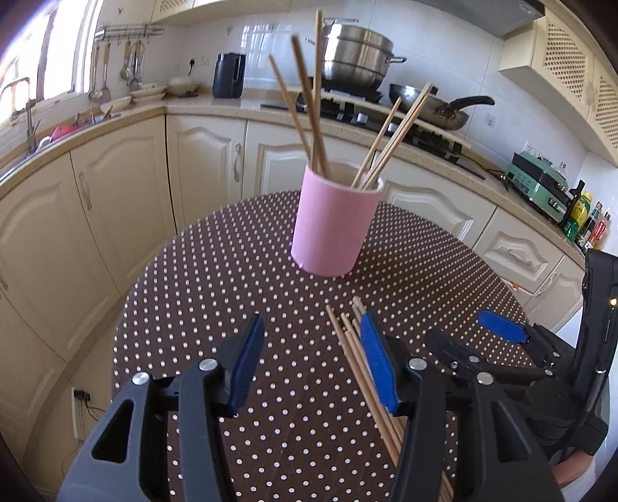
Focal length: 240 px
Question: Are the camera and the spot at pixel <488, 184> more than 30 centimetres apart?
Answer: yes

Question: What is the distance between the spot at pixel <221, 316> and the spot at pixel <375, 308>, measured point to point in centimetres? Answer in a sentence.
Answer: They're about 15.8 centimetres apart.

Question: which one closer to camera, the spot at pixel <350, 173> or the spot at pixel <503, 247>? Answer in a sentence.
Answer: It looks like the spot at pixel <350, 173> is nearer.

Question: Give me the depth of the spot at pixel <196, 196>. (Unit: centimetres) Tell me briefly.
Answer: About 90.7 centimetres.

Question: Where along the depth axis is the spot at pixel <375, 308>, counting from the camera in centimetres? Answer in a sentence.
Answer: It's about 24.8 centimetres away.

Question: How far would I have to move to get from the spot at pixel <488, 184> to the spot at pixel <147, 328> in a straight line in centimetres? Tell me briefly.
Answer: 83.2 centimetres

Question: Give the depth of the spot at pixel <221, 316> relative to the camera. (Unit: centimetres) Tell me briefly.
Answer: Close to 20.4 centimetres.

Question: In three-dimensional space, how far apart are the spot at pixel <503, 247> and the spot at pixel <196, 196> in centimetres? Answer in a sentence.
Answer: The distance is about 119.2 centimetres.

